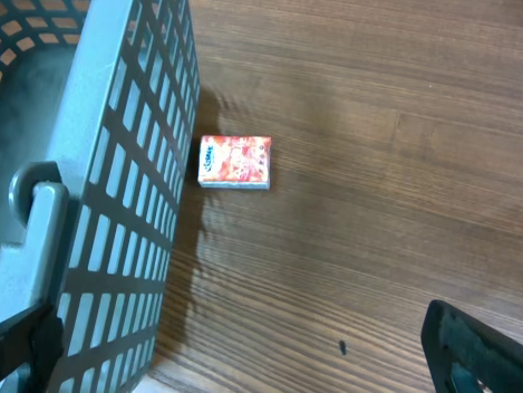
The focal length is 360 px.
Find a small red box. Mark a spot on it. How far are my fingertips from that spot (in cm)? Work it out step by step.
Where the fingertips would meet: at (238, 321), depth ≈ 9.5 cm
Small red box: at (235, 162), depth ≈ 37.1 cm
Ahead = object depth - fingertip depth = 37.1 - 9.5 = 27.6 cm
Right of the fingertips ≈ -0.6 cm
Down from the fingertips ≈ -6.5 cm
Distance = √(ahead² + right² + down²) = √(27.6² + (-0.6)² + (-6.5)²) = 28.4 cm
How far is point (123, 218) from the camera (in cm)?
19.0
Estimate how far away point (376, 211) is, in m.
0.374
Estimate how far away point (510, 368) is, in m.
0.065
